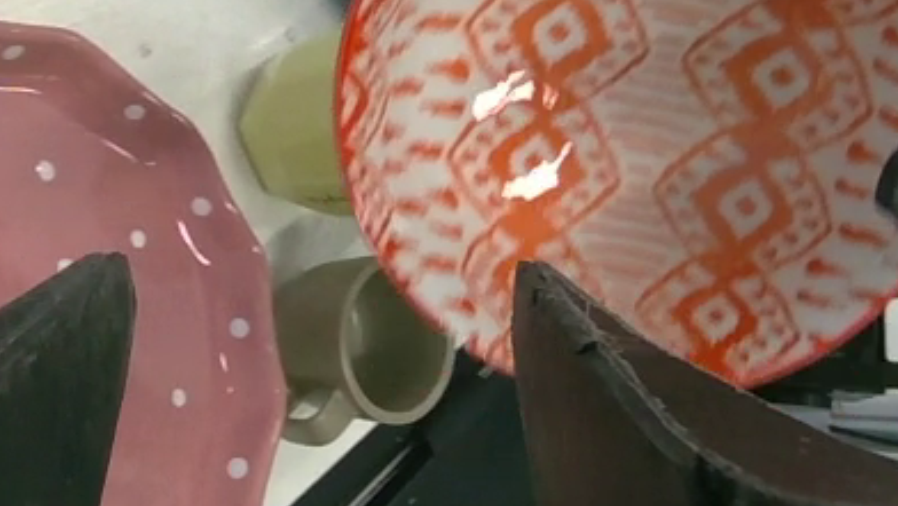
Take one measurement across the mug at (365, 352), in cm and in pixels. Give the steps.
Actual span ≈ 6.0 cm
Edge pixels: (357, 260), (371, 420)
Span in pixels = √((371 − 357)² + (420 − 260)²) = 161 px
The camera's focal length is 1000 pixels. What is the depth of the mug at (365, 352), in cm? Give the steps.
Distance from the camera = focal length × actual span ÷ span in pixels = 1000 × 6.0 ÷ 161 = 37.3 cm
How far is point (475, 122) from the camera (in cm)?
22.4
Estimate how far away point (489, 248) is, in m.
0.217
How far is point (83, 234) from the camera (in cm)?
30.7
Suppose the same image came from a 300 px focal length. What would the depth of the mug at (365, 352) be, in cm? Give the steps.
Distance from the camera = focal length × actual span ÷ span in pixels = 300 × 6.0 ÷ 161 = 11.2 cm
